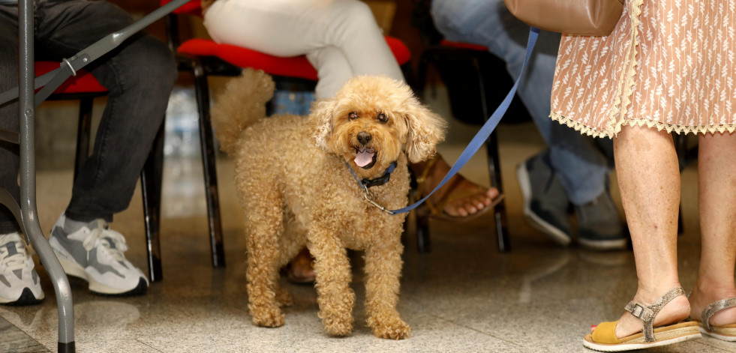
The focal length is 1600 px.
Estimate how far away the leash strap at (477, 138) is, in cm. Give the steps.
Opposite edges: (539, 31), (390, 213)
Physical size: about 44.7 cm
Apparent size = sqrt((539 - 390)^2 + (213 - 31)^2) = 235 px
Depth = focal length * physical size / apparent size = 1600 * 44.7 / 235 = 304.3 cm
